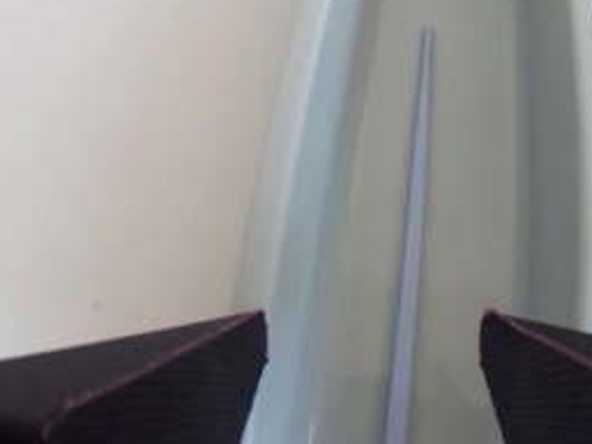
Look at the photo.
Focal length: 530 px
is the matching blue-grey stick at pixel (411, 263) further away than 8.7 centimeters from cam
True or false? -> True
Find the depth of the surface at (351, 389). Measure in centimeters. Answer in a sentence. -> The distance between the lens and the surface at (351, 389) is 15.6 centimeters.
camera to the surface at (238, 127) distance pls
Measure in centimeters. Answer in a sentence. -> The surface at (238, 127) sits 19.8 centimeters from the camera.
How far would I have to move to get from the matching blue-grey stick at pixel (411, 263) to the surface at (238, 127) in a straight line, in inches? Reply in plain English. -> Straight-line distance, the matching blue-grey stick at pixel (411, 263) to the surface at (238, 127): 3.3 inches.
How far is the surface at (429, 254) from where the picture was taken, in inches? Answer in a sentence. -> From where the picture was taken, the surface at (429, 254) is about 6.6 inches away.
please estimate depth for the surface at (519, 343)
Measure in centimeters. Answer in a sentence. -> The surface at (519, 343) sits 9.2 centimeters from the camera.
